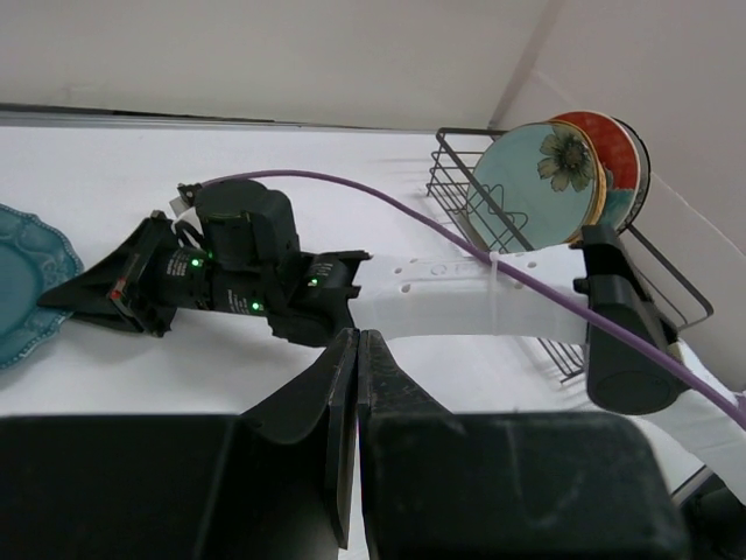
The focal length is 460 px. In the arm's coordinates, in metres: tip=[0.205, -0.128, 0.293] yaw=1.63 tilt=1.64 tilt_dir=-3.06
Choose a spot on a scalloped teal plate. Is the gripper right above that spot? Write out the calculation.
Scalloped teal plate: at (40, 259)
Spot straight below the gripper: (246, 548)
Error right in the image ≈ -0.235 m
Error up in the image ≈ 0.219 m
Image right, in the arm's axes = (cos(yaw), sin(yaw)) = (cos(1.63), sin(1.63)) = (-0.059, 0.998)
Image up, in the arm's axes = (-sin(yaw), cos(yaw)) = (-0.998, -0.059)
Move = error right · image right + error up · image up = -0.235 · (-0.059, 0.998) + 0.219 · (-0.998, -0.059) = (-0.205, -0.247) m
Goal = tip + move = (0.205, -0.128) + (-0.205, -0.247) = (0.000, -0.375) m
Length of the move = √((-0.205)² + (-0.247)²) = 0.321 m
Lined up (within 0.02 m)? 0.321 ≥ 0.02, so no
